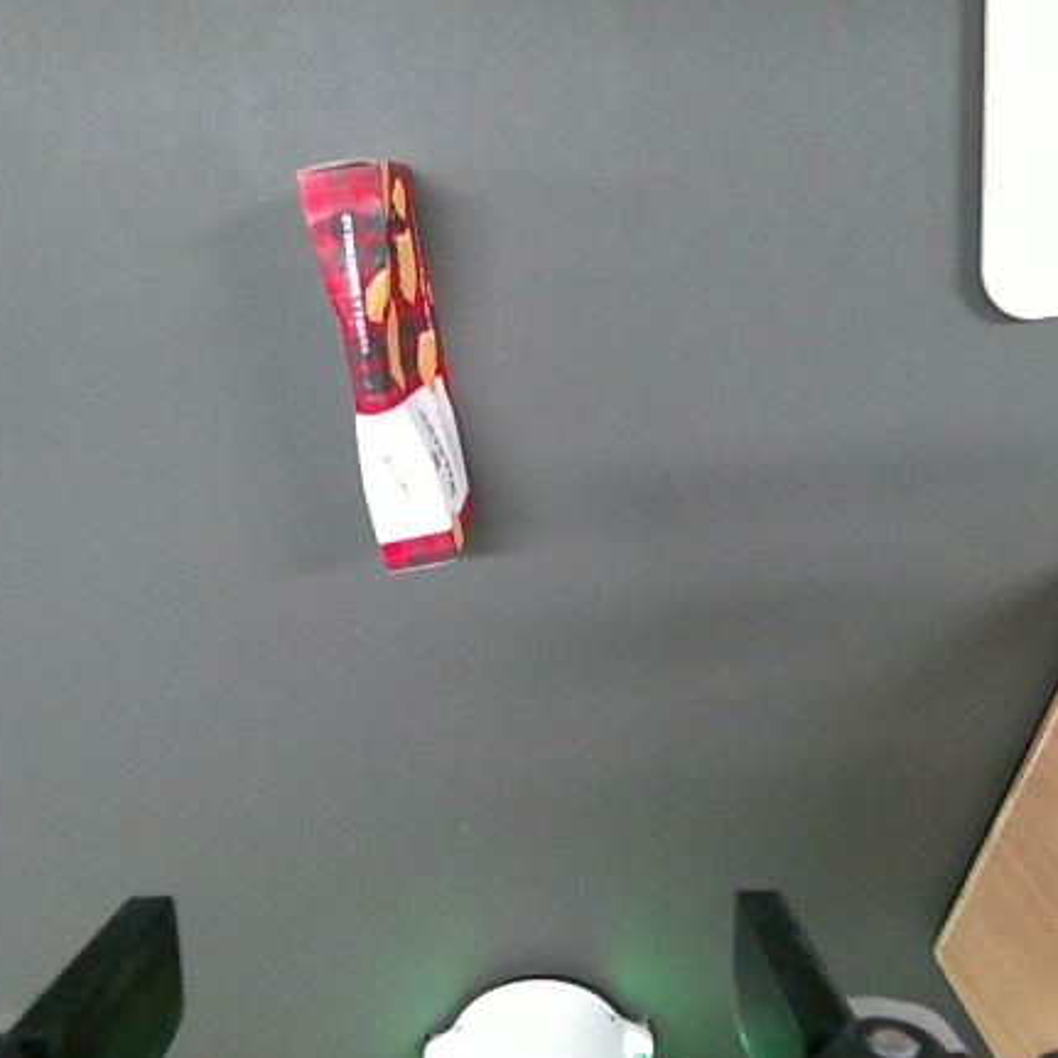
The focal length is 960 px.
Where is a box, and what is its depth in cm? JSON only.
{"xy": [357, 202], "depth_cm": 47.7}
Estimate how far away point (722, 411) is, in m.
0.598
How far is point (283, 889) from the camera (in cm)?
73.0
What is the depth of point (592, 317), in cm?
57.7
